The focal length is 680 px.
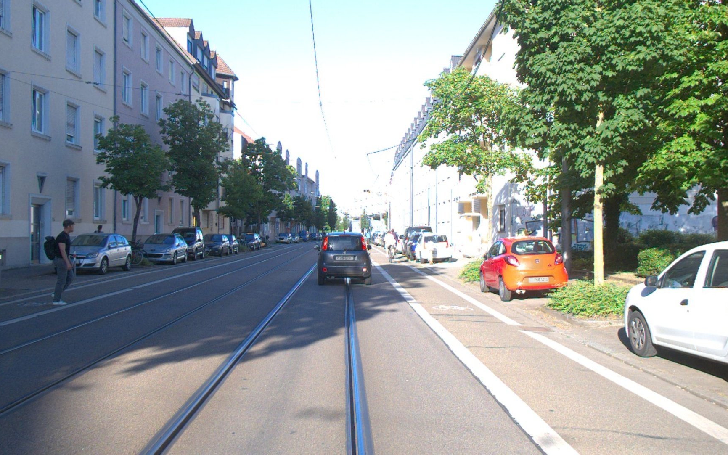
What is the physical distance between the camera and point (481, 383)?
697 centimetres

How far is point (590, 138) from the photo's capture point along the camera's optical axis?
13.3 m

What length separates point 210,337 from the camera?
31.4ft

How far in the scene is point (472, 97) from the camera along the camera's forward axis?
71.8 feet

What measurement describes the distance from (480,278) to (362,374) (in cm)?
1496

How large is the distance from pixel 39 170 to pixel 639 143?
74.1 feet

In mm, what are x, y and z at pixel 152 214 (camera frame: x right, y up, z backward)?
(-13459, 798, -43348)

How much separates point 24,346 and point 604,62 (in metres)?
10.5

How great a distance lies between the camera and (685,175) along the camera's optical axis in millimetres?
15051

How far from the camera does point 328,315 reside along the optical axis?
40.2 feet

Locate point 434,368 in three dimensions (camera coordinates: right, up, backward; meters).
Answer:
(0.80, -1.52, -7.67)

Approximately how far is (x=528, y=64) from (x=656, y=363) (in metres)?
6.59

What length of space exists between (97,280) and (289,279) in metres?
6.28

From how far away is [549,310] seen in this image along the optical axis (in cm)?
1395

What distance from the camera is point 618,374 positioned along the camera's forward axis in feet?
25.1

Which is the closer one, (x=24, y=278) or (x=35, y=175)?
(x=24, y=278)

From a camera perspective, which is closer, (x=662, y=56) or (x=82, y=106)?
(x=662, y=56)

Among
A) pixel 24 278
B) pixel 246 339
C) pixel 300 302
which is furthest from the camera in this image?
pixel 24 278

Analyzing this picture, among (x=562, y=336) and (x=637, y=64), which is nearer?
(x=562, y=336)

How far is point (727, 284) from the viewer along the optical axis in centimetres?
729

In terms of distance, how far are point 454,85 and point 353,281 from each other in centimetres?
769

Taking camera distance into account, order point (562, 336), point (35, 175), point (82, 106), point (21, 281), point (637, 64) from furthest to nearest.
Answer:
point (82, 106) > point (35, 175) > point (21, 281) > point (637, 64) > point (562, 336)

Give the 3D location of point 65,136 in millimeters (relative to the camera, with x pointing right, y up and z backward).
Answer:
(-13034, 3800, -29746)
